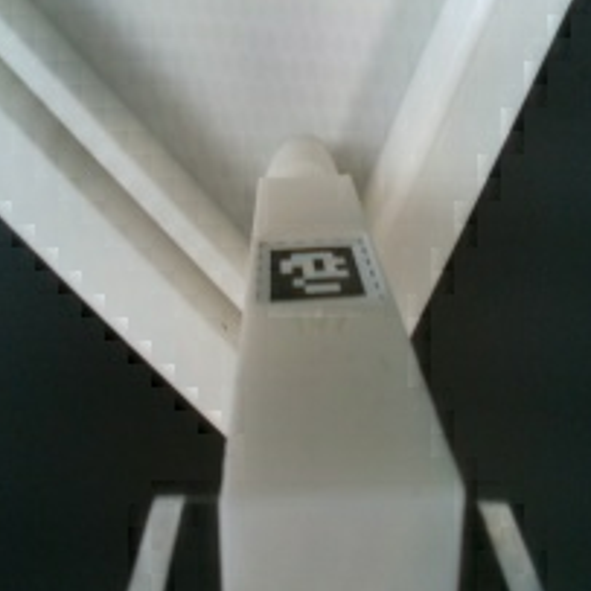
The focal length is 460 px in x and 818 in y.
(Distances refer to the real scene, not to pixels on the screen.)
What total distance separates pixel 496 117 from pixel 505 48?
1.3 cm

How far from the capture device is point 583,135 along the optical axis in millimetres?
187

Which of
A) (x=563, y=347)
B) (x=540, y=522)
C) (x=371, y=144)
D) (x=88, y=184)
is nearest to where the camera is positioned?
(x=88, y=184)

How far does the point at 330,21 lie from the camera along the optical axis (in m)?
0.174

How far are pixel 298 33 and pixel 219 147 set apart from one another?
40 mm

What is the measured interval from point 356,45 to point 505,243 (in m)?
0.080

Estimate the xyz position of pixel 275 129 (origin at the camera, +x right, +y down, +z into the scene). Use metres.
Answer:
(-0.008, -0.037, 0.182)

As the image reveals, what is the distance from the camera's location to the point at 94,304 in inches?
6.62

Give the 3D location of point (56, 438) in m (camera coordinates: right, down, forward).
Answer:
(-0.109, 0.037, 0.212)

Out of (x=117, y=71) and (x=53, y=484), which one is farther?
(x=53, y=484)

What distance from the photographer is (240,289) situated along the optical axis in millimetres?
171

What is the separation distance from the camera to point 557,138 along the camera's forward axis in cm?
18.7

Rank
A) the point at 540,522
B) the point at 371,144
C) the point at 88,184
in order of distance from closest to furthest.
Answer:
the point at 88,184 → the point at 371,144 → the point at 540,522

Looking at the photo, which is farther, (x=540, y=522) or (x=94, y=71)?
(x=540, y=522)

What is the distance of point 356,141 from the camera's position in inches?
7.22

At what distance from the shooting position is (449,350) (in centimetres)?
20.6

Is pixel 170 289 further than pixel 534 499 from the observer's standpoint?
No

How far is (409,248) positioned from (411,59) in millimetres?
43

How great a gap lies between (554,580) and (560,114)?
136 millimetres

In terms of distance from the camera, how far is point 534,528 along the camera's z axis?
0.751 ft

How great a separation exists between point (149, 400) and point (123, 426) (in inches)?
0.58

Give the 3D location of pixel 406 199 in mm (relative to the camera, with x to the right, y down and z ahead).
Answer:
(39, -19, 162)

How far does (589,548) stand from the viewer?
23.2 cm
